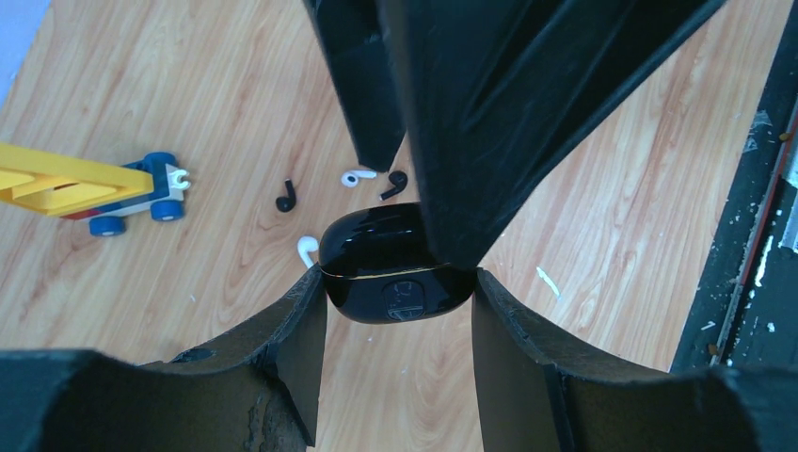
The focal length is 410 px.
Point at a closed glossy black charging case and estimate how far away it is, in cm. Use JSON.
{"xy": [395, 264], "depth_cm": 12.7}
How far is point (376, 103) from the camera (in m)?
0.156
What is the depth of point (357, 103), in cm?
15.3
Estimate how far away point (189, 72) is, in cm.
41.0
